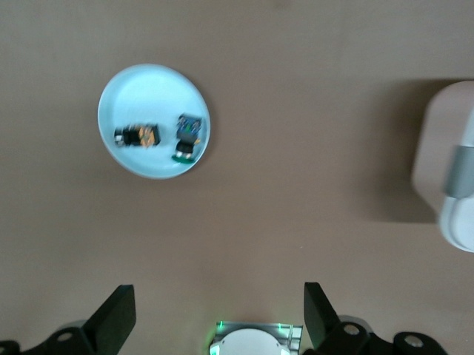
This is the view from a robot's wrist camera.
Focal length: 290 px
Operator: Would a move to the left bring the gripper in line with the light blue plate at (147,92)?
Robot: yes
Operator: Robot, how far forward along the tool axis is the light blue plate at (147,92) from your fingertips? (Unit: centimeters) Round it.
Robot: 32 centimeters or so.
